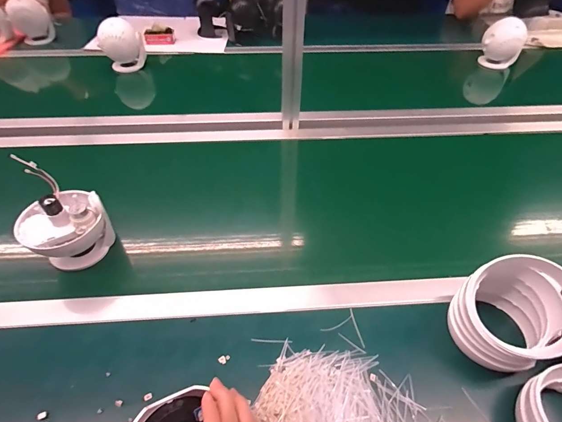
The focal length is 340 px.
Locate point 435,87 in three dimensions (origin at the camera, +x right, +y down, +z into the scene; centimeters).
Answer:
(79.9, -63.9, 175.7)

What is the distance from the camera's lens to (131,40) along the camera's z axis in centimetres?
103.6

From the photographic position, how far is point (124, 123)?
83.5cm

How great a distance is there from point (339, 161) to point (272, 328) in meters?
0.723

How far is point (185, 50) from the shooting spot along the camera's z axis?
129.6 centimetres

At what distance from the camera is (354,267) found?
1.293m

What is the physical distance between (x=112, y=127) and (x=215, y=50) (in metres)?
0.687

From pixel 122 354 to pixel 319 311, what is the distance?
0.895 ft

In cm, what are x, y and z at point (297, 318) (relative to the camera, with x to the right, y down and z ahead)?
(2.3, 15.7, 48.3)

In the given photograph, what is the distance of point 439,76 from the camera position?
172.7 centimetres

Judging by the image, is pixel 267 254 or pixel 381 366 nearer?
pixel 381 366

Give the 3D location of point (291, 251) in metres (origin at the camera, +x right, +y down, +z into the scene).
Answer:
(0.035, 0.138, 1.123)

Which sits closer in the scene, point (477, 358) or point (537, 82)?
point (477, 358)

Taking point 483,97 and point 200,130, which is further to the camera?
point 483,97

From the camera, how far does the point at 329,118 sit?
33.81 inches

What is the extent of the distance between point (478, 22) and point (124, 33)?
1482mm

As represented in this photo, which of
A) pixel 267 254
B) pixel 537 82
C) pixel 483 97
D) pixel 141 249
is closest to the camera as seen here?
pixel 141 249

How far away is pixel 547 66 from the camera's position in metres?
1.496

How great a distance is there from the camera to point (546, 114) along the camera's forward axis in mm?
939

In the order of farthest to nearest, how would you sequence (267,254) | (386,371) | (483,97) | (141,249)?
(483,97)
(267,254)
(141,249)
(386,371)

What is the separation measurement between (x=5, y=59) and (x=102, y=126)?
0.643 m

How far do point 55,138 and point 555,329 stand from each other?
1.024 meters

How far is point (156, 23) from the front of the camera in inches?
49.01
